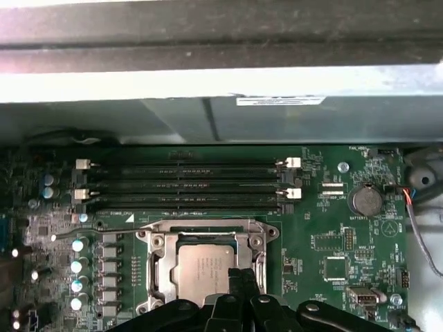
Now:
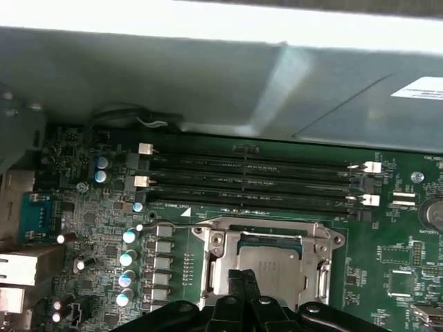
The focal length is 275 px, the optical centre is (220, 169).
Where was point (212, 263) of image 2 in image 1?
[156, 263]
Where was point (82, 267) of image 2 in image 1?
[36, 276]
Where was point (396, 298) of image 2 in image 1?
[333, 282]
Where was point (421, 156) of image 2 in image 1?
[346, 147]
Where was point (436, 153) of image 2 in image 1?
[360, 143]
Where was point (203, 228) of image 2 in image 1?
[146, 232]
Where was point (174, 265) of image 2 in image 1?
[124, 268]
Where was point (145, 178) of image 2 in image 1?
[84, 191]
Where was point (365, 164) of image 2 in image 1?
[287, 160]
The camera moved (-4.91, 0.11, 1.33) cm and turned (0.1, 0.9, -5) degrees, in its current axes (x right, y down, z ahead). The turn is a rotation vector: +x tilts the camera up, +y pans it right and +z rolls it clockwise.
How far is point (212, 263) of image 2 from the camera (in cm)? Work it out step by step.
Match in image 1: (156, 263)
Lens distortion: small
Without the rotation = (156, 263) rotated by (-0.1, -0.9, 5) degrees = (143, 258)
Shift in x = 143 − 212 = -69 px
Pixels from centre = 143 − 220 = -77 px
Depth = (focal length × move right − pixels from centre × move ahead) / shift = (275 × (-4.91) − (-77) × 1.33) / (-69) = (-1350.25 − (-102.41)) / (-69) = -1247.84 / (-69) = 18.1 cm
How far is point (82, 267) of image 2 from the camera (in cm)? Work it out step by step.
Match in image 1: (36, 276)
Lens distortion: small
Without the rotation = (36, 276) rotated by (-0.1, -0.9, 5) degrees = (21, 261)
Shift in x = 21 − 82 = -61 px
Pixels from centre = 21 − 220 = -199 px
Depth = (focal length × move right − pixels from centre × move ahead) / shift = (275 × (-4.91) − (-199) × 1.33) / (-61) = (-1350.25 − (-264.67)) / (-61) = -1085.58 / (-61) = 17.8 cm
